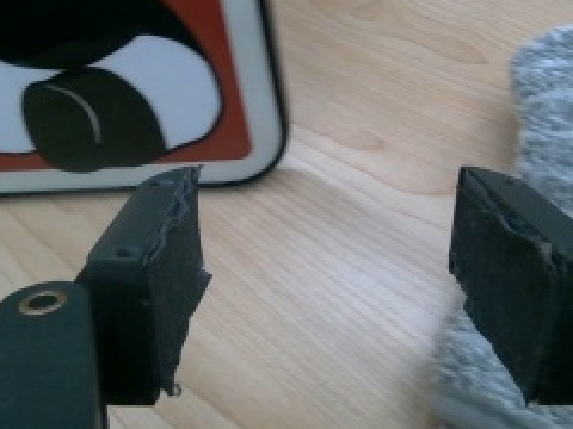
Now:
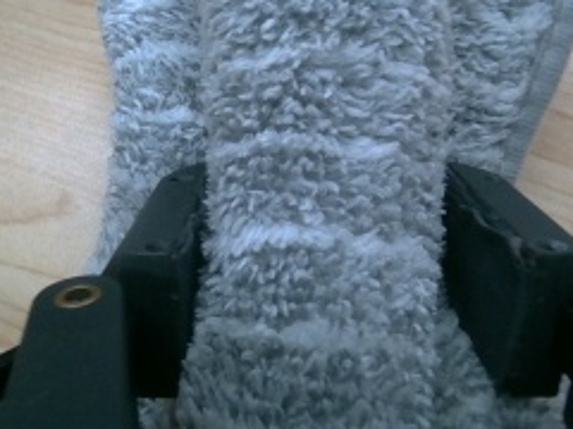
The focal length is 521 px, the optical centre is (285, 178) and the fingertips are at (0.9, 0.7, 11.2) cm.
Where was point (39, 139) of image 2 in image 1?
[435, 145]
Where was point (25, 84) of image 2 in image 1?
[422, 108]
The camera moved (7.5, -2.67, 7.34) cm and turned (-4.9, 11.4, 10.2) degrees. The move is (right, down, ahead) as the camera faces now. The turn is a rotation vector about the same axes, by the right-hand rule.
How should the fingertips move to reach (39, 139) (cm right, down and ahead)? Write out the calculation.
Match in image 1: (435, 145)
Lens distortion: small
Corrected for the turn = (435, 145) rotated by (4.9, -11.4, -10.2) degrees = (317, 85)
Parallax in x = 317 - 39 = 278 px
Pixels from centre = 317 - 285 = 32 px
Depth = (focal length × move right - pixels from centre × move ahead) / parallax = (521 × 7.5 - 32 × 7.34) / 278 = (3907.5 - 234.88) / 278 = 3672.62 / 278 = 13.2 cm
Right of the camera = (x - centre x) × depth / focal length = (39 - 285) × 13.2 / 521 = -6.2 cm
Down from the camera = (y - centre y) × depth / focal length = (139 - 178) × 13.2 / 521 = -1.0 cm
From the fingertips = (right, down, depth) - fingertips = (-6.2, -1.0, 13.2) - (0.9, 0.7, 11.2) = (-7.1, -1.7, 2.0) cm
Would closing now pinch that exact spot? no
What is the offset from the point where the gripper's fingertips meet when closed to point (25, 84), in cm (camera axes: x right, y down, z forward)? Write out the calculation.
Match in image 1: (422, 108)
Lens distortion: small
Corrected for the turn = (422, 108) rotated by (4.9, -11.4, -10.2) degrees = (299, 51)
Parallax in x = 299 - 25 = 274 px
Pixels from centre = 299 - 285 = 14 px
Depth = (focal length × move right - pixels from centre × move ahead) / parallax = (521 × 7.5 - 14 × 7.34) / 274 = (3907.5 - 102.76) / 274 = 3804.74 / 274 = 13.9 cm
Right of the camera = (x - centre x) × depth / focal length = (25 - 285) × 13.9 / 521 = -6.9 cm
Down from the camera = (y - centre y) × depth / focal length = (84 - 178) × 13.9 / 521 = -2.5 cm
From the fingertips = (right, down, depth) - fingertips = (-6.9, -2.5, 13.9) - (0.9, 0.7, 11.2) = (-7.8, -3.2, 2.7) cm
Would closing now pinch that exact spot? no
